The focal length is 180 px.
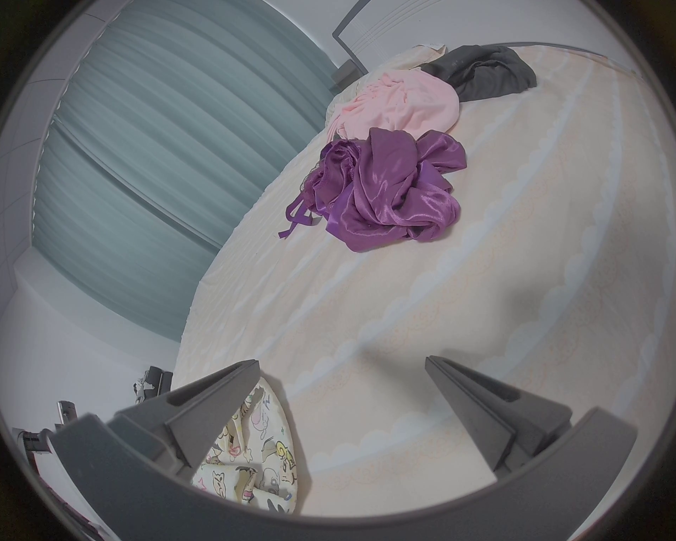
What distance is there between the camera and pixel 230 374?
67mm

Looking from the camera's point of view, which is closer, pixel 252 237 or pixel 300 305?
pixel 300 305

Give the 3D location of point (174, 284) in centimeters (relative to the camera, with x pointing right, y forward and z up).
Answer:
(-161.4, 143.2, -14.2)

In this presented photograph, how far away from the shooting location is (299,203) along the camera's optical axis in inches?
15.55

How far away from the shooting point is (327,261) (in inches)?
9.09

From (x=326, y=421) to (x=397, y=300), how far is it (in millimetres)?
118

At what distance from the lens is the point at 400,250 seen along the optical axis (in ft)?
0.54

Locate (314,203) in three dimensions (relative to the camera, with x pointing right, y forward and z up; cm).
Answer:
(-4.3, 31.8, 12.1)

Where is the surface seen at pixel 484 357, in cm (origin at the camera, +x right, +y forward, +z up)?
(8.7, 8.4, -5.1)

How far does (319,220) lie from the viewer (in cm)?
30.2

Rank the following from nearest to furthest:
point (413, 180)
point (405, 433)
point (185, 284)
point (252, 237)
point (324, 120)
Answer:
point (405, 433), point (413, 180), point (252, 237), point (324, 120), point (185, 284)

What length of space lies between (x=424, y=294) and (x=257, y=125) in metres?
1.51

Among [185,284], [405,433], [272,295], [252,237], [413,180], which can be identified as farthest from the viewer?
[185,284]

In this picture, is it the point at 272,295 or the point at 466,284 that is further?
the point at 272,295

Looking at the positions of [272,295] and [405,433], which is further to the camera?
[272,295]

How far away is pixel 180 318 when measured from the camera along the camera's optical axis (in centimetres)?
165.1

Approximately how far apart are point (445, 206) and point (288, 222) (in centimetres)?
34.1

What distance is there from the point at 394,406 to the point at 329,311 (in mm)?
107

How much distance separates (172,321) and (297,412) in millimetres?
2441

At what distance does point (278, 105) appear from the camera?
38.74 inches

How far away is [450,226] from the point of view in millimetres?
140

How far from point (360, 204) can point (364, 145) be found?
0.08 m

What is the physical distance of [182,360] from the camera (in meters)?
0.59
